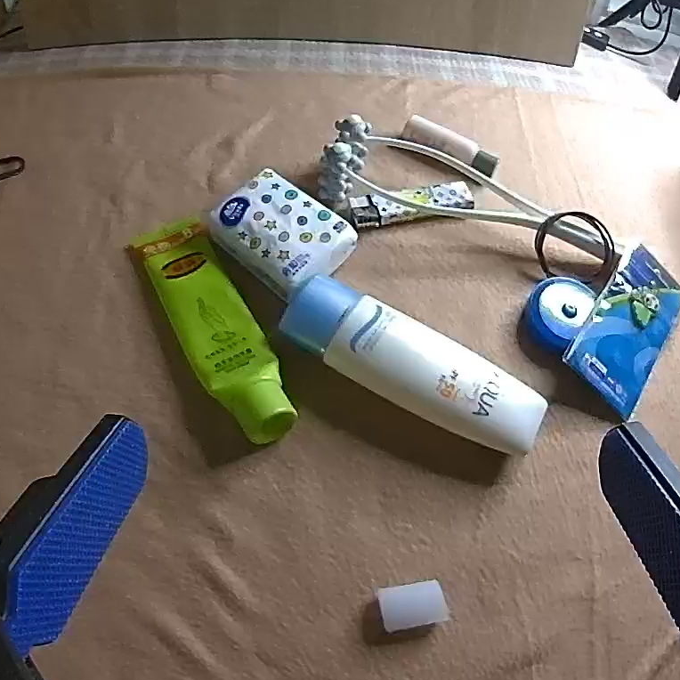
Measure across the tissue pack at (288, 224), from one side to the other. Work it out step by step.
True span ≈ 5.6 cm
Opposite edges: (252, 270), (311, 196)
Apparent span = √((311 - 252)² + (270 - 196)²) = 95 px
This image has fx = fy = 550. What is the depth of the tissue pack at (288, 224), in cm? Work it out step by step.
Distance from the camera = focal length · true span / apparent span = 550 · 5.6 / 95 = 32.4 cm
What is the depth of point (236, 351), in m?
0.281
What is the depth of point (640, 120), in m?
0.455
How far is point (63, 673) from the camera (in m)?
0.179
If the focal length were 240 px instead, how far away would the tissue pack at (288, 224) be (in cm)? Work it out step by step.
Distance from the camera = focal length · true span / apparent span = 240 · 5.6 / 95 = 14.1 cm
